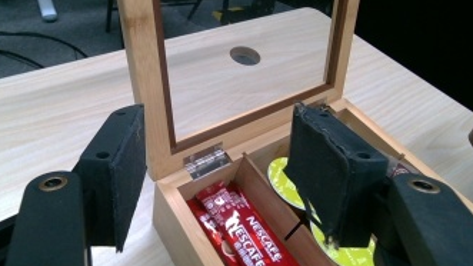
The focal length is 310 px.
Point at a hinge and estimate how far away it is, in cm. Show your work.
Position in the image: (206, 160)
Endpoints: (202, 150), (211, 171)
Apparent size = √((211 - 202)² + (171 - 150)²) = 23 px
True size ≈ 1.9 cm
Depth = focal length × true size / apparent size = 310 × 1.9 / 23 = 25.6 cm
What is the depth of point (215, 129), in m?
0.257
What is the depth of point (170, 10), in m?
0.196
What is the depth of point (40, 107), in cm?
36.8
